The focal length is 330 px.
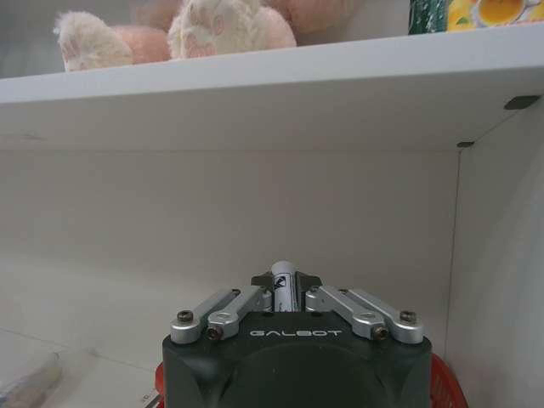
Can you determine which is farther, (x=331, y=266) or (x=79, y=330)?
(x=79, y=330)

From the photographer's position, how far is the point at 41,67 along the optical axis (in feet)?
1.64

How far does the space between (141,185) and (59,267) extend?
0.21 m

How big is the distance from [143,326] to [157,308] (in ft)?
0.13

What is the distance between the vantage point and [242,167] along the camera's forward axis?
409 millimetres

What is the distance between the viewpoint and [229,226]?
1.381 feet

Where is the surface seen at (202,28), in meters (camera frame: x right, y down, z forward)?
(-0.039, -0.106, 0.197)

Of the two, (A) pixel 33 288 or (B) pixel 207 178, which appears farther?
(A) pixel 33 288

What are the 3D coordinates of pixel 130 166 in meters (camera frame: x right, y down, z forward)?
(-0.192, -0.056, 0.462)

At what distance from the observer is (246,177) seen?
40.8 centimetres

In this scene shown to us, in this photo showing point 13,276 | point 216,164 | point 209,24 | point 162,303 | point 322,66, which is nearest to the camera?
point 322,66

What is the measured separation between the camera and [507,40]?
0.414 feet

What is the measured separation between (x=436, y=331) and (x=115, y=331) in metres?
0.43

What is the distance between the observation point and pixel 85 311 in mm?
512

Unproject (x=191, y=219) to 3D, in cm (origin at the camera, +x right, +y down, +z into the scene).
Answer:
(-10.1, 1.7, 43.8)

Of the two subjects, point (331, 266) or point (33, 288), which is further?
point (33, 288)

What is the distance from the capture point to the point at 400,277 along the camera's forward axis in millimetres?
360

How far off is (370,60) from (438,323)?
309mm

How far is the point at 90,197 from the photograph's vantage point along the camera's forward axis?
49.1 centimetres

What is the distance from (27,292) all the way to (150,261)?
26.8 centimetres

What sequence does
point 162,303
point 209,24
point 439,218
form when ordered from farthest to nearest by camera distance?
point 162,303, point 439,218, point 209,24

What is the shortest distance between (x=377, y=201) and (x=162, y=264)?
11.54 inches

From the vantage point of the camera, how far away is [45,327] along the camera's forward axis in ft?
1.79
